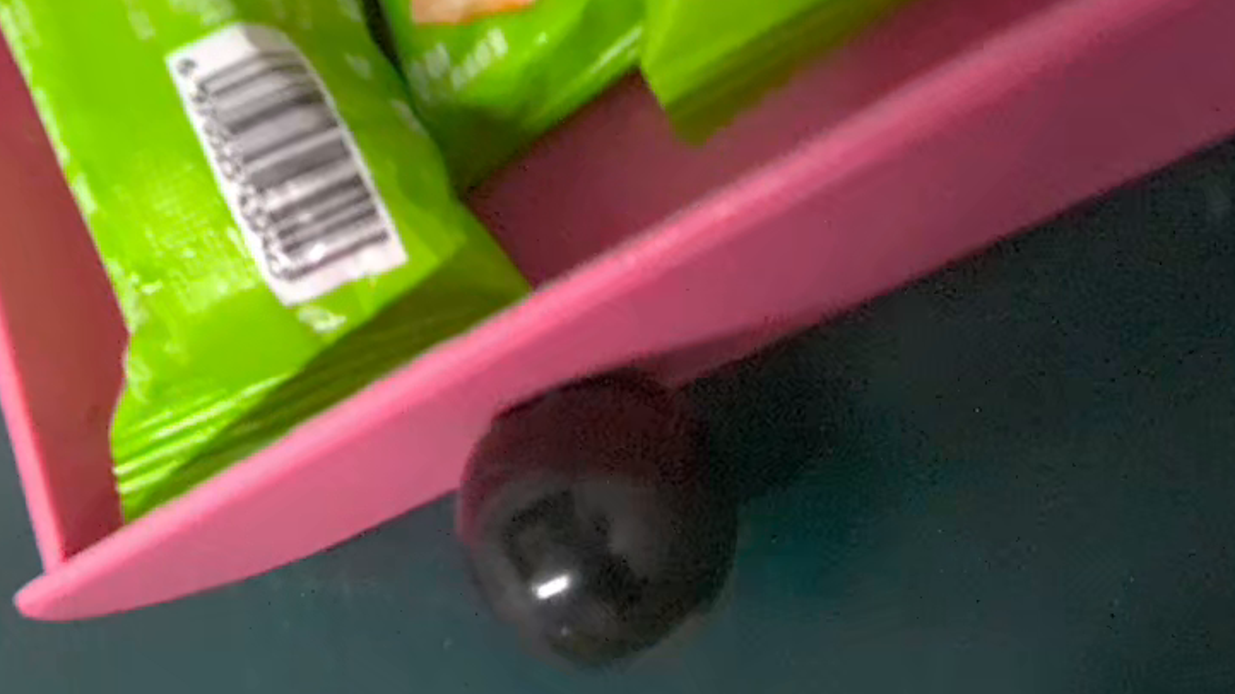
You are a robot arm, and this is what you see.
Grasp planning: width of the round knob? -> 2.8 centimeters
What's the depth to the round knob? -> 11.6 centimeters
